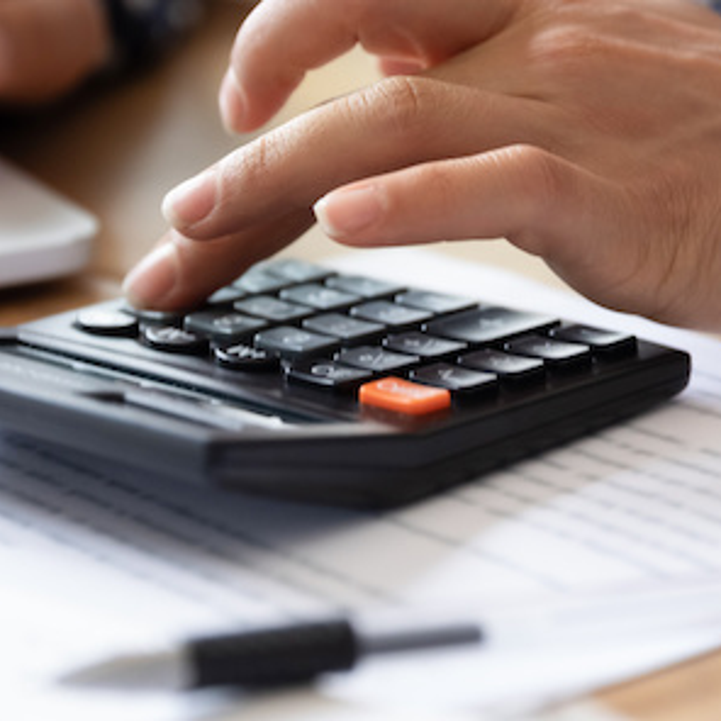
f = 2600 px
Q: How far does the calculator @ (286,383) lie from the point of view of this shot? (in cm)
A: 52.5 cm.
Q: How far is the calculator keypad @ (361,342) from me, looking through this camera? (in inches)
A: 21.5 in.
